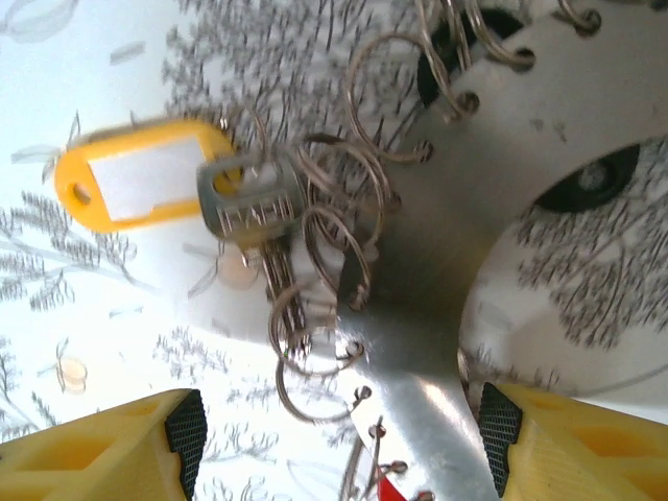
(1) Viewing this image upside down (turned, not mirrored), which side of the yellow plastic tag at (136, 183) is the small grey metal key at (251, 209) on, left or right?
Solution: left
(2) In a swap of the small grey metal key at (251, 209) and the yellow plastic tag at (136, 183), is the yellow plastic tag at (136, 183)'s trip across the image toward the left or right?
Solution: right
